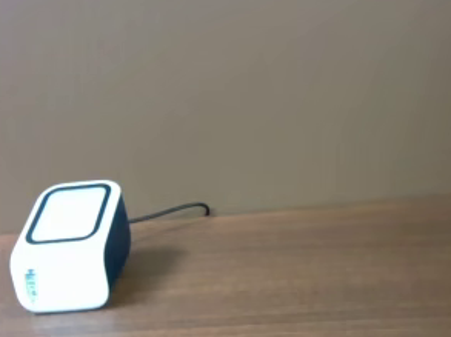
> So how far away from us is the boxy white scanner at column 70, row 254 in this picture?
Roughly 45.4 cm from the viewpoint.
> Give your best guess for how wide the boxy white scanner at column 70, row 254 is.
It's about 10.9 cm across.
